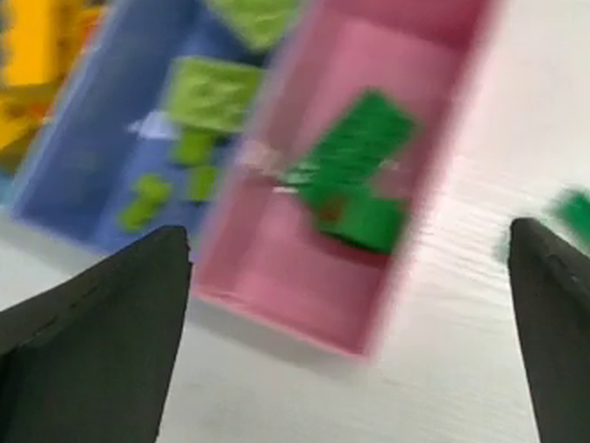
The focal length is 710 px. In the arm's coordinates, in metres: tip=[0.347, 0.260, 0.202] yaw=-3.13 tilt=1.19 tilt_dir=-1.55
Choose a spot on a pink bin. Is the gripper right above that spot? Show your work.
Pink bin: pixel (398, 20)
Spot straight below the gripper: (377, 311)
Offset right in the image ≈ 0.013 m
Offset up in the image ≈ 0.140 m
Image right, in the arm's axes = (cos(yaw), sin(yaw)) = (cos(-3.13), sin(-3.13)) = (-1.000, -0.012)
Image up, in the arm's axes = (-sin(yaw), cos(yaw)) = (0.012, -1.000)
Move = offset right × image right + offset up × image up = 0.013 × (-1.000, -0.012) + 0.140 × (0.012, -1.000) = (-0.011, -0.140) m
Goal = tip + move = (0.347, 0.260) + (-0.011, -0.140) = (0.336, 0.120) m
Length of the move = √((-0.011)² + (-0.140)²) = 0.140 m
Lined up (within 0.02 m)? 0.140 ≥ 0.02, so no
